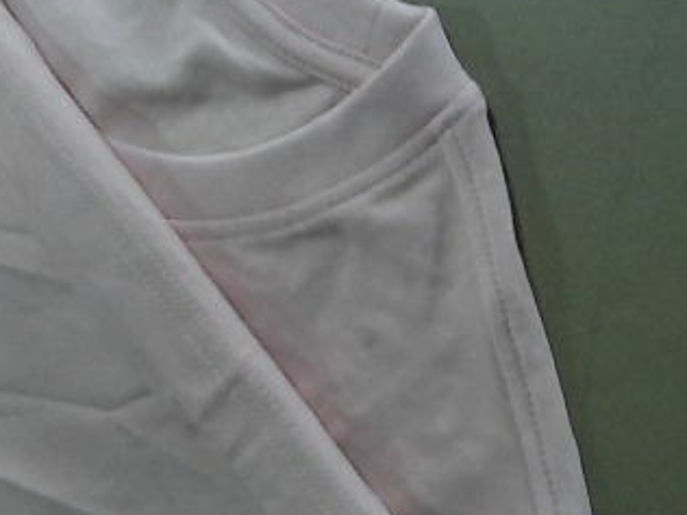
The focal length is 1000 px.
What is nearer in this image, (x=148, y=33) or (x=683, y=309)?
(x=683, y=309)

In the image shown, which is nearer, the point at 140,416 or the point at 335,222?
the point at 335,222

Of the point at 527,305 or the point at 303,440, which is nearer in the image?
the point at 527,305

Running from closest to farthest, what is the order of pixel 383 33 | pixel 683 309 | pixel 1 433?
pixel 683 309, pixel 383 33, pixel 1 433

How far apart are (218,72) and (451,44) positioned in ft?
0.192

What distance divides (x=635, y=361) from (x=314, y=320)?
2.96 inches

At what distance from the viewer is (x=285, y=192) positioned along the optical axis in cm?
24.0

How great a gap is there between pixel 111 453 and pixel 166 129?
0.271 feet

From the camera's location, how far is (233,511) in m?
0.250

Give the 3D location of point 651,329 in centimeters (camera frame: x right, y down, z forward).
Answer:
(6.5, 1.5, 21.1)

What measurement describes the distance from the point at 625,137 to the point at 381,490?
0.098 m

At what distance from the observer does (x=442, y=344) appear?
8.95 inches

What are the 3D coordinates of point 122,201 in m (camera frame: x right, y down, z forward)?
(-0.054, -0.014, 0.254)

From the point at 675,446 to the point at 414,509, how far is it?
0.061 m

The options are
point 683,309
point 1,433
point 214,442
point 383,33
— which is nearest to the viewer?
point 683,309

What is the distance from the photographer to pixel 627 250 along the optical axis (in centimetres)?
21.1

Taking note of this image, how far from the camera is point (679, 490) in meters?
0.210

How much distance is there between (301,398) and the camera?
9.56 inches

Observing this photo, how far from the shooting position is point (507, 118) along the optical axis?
8.65 inches

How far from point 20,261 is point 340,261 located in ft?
0.292

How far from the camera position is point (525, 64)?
0.714 feet

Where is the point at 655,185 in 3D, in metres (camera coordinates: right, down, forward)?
(0.066, -0.015, 0.208)

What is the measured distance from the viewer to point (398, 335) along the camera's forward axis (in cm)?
23.2
